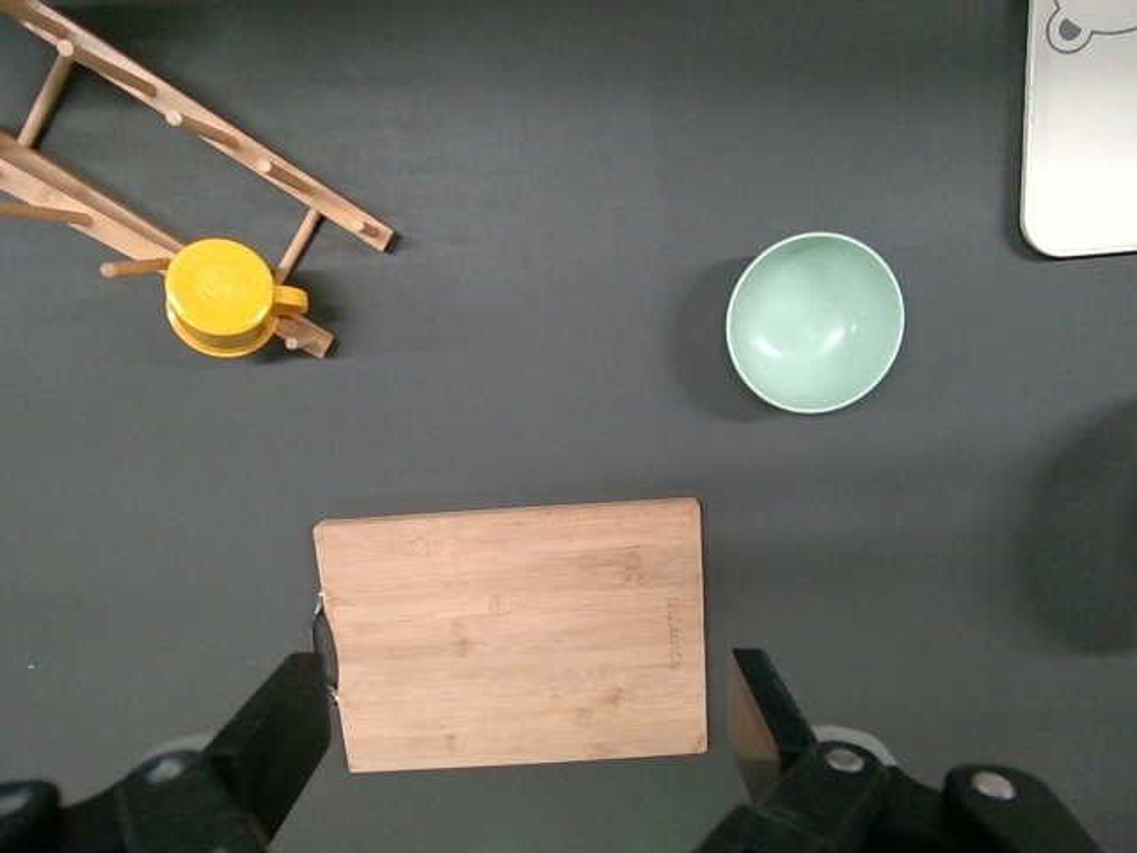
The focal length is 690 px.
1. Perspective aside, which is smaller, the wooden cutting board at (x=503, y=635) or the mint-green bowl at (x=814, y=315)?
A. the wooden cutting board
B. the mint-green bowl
B. the mint-green bowl
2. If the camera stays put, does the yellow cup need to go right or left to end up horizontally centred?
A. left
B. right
B. right
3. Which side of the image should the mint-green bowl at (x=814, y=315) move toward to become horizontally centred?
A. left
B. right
A. left
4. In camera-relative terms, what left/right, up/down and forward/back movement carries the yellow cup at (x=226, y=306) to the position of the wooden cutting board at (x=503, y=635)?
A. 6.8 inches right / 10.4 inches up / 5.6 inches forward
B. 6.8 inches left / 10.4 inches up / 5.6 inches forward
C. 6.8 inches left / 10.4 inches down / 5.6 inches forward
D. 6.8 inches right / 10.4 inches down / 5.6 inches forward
D. 6.8 inches right / 10.4 inches down / 5.6 inches forward
